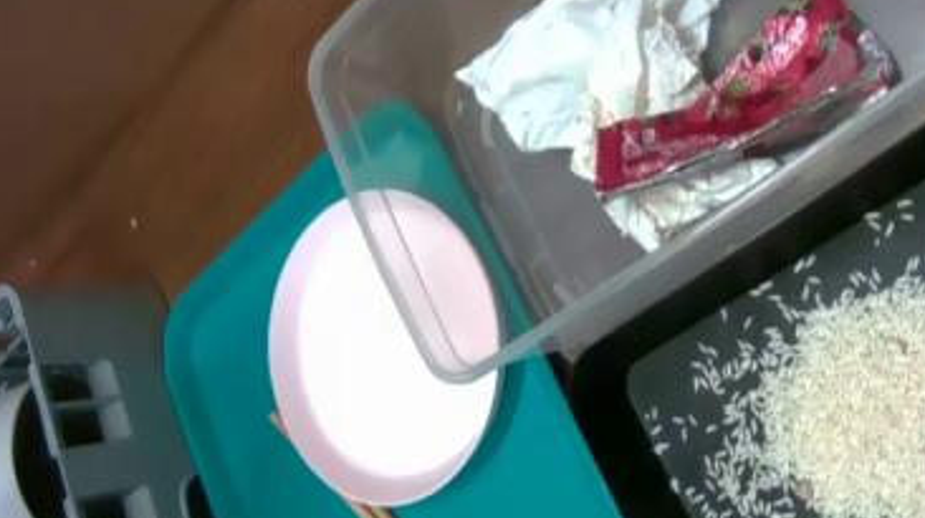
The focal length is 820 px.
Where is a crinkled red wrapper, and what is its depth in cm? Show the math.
Position in the image: (815, 54)
Opposite edges: (621, 194), (865, 26)
Size in the image = √((865 − 621)² + (194 − 26)²) = 296 px
Real size ≈ 12.4 cm
Distance = focal length × real size / size in the image = 820 × 12.4 / 296 = 34.4 cm
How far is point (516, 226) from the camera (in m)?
0.455
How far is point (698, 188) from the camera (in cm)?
36.6
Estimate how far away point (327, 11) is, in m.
0.541
